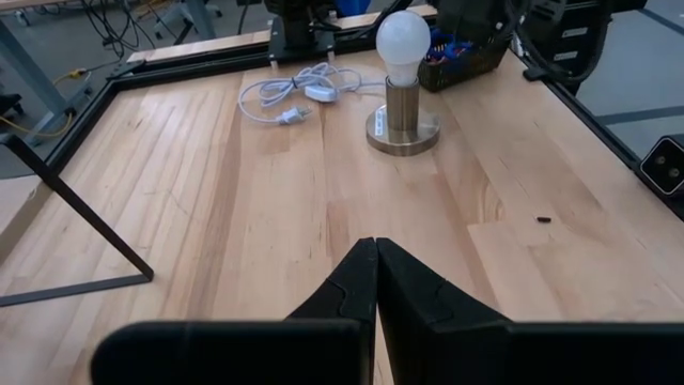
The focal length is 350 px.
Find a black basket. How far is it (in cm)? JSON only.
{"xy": [440, 75], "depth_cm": 50.7}
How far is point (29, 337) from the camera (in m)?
0.326
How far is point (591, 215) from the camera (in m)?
0.341
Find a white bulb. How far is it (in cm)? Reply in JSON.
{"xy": [402, 41], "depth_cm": 36.7}
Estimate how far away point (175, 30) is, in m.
3.021
